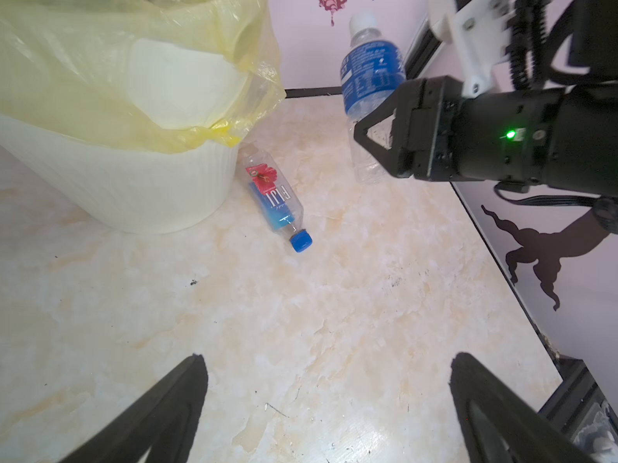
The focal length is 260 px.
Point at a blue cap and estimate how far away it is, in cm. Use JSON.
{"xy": [300, 240], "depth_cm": 39.5}
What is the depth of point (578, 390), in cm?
50.5
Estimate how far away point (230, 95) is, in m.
0.219
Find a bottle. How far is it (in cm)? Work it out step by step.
Location: (274, 196)
Opposite edges: (259, 206), (291, 188)
Apparent size = √((291 − 259)² + (206 − 188)²) = 37 px
Actual size ≈ 5.5 cm
Depth = focal length × actual size ÷ apparent size = 260 × 5.5 ÷ 37 = 38.6 cm
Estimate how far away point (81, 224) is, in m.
0.343
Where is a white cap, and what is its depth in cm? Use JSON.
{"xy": [362, 21], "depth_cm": 25.9}
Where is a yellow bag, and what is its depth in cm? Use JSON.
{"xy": [41, 60], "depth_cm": 11.3}
